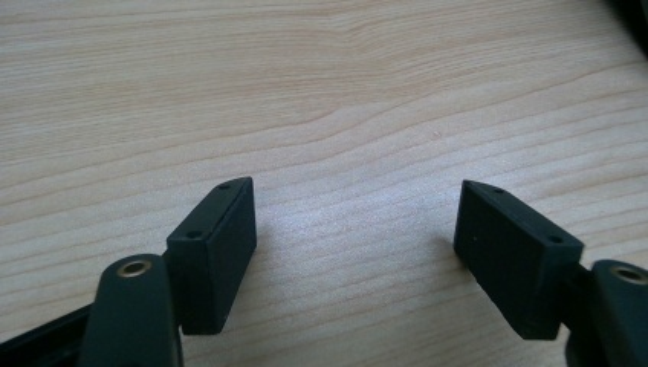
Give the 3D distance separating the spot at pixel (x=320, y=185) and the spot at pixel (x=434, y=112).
Close to 6.0 centimetres.
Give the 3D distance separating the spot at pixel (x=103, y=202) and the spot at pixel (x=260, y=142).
Close to 6.1 centimetres.
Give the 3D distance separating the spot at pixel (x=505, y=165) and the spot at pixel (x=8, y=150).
Close to 19.5 centimetres.
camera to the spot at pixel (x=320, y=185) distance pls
Estimated at 12.4 centimetres.
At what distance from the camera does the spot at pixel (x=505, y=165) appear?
The camera is 12.9 centimetres from the spot at pixel (x=505, y=165).
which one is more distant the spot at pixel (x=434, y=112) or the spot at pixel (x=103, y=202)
I'd go with the spot at pixel (x=434, y=112).
